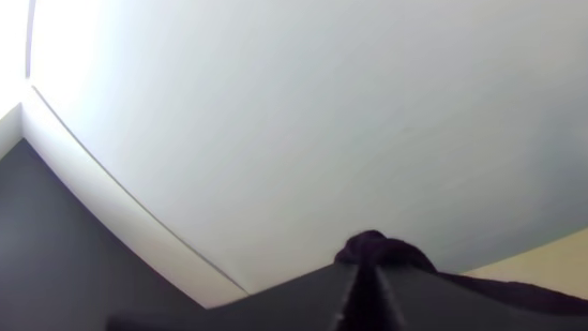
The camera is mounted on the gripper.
(1) Need the farther of the point at x=404, y=36 and the point at x=376, y=207 from the camera.
Solution: the point at x=376, y=207
(2) Let me know whether the point at x=403, y=10 is farther from the camera than 20 centimetres. Answer yes or no.
Solution: yes
(3) Report the depth value at the point at x=132, y=53. No need to be exact. Spell it out.
Solution: seventy-eight centimetres
